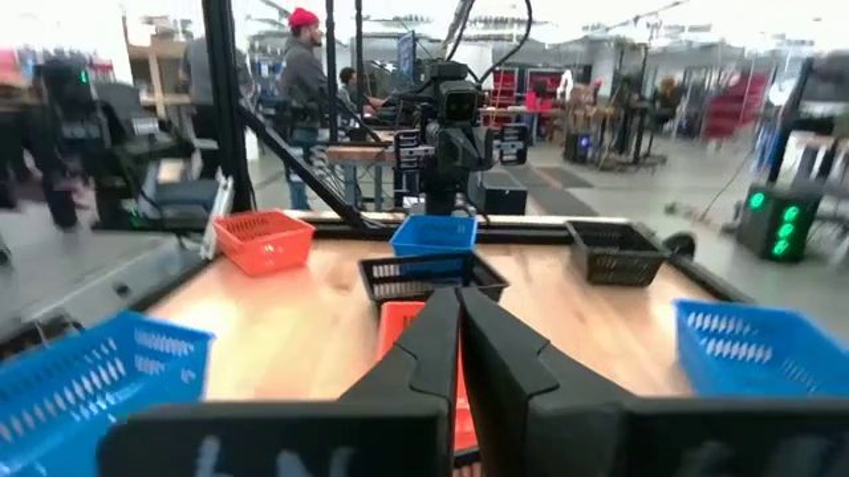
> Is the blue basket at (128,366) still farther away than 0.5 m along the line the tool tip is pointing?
No
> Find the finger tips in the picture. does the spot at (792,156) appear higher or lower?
Higher
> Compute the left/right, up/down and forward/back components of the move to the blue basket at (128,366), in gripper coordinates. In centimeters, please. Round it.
left: 29; down: 20; forward: 23
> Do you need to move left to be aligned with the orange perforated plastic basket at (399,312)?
Yes
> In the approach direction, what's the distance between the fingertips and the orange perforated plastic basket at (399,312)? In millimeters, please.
270
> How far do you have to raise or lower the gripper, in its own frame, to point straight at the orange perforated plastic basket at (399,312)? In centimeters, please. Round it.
down: 16
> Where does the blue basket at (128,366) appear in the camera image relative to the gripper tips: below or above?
Below
